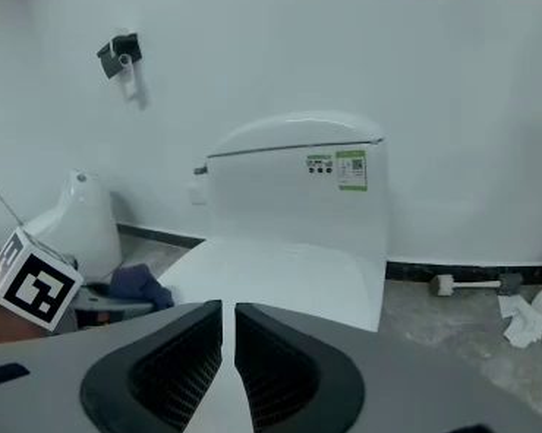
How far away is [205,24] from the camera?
1.793 ft

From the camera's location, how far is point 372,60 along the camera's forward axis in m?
0.49

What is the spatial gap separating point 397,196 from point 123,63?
1.12 metres

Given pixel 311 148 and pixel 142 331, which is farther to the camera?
pixel 311 148

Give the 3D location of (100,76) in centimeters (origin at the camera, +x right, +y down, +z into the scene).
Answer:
(-83.0, -69.6, 76.9)

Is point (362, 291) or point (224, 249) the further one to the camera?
point (224, 249)

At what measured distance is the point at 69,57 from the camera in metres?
0.75

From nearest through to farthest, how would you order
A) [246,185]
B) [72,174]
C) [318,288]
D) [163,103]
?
[318,288] < [246,185] < [163,103] < [72,174]

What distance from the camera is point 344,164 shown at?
37.9 cm

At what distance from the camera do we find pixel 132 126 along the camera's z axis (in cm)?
87.7

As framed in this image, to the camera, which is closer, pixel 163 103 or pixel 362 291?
pixel 362 291

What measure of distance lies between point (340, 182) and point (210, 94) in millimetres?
575

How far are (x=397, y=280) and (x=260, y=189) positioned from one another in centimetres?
69.5

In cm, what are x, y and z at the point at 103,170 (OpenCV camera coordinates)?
(-106.0, -28.2, 114.0)

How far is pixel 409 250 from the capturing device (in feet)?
2.48

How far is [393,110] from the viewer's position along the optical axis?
0.55 meters

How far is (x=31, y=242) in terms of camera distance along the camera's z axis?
134 millimetres

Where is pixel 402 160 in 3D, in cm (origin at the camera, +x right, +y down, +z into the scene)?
(39.0, -15.7, 61.2)

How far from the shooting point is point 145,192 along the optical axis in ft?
3.60

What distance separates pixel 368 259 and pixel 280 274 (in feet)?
0.60

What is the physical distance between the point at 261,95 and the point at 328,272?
0.57 meters

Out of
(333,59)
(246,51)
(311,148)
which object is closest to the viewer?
(311,148)

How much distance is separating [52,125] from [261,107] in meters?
1.54
